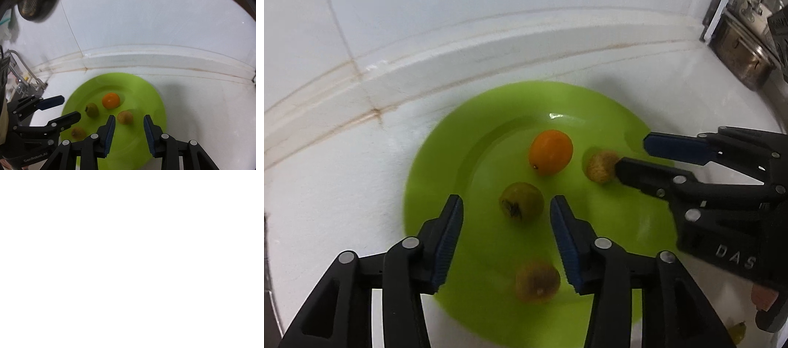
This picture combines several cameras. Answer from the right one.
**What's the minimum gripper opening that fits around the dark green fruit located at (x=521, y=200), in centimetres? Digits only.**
2.8

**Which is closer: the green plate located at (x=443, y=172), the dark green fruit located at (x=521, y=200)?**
dark green fruit

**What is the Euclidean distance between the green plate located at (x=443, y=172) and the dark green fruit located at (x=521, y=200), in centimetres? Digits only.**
6.0

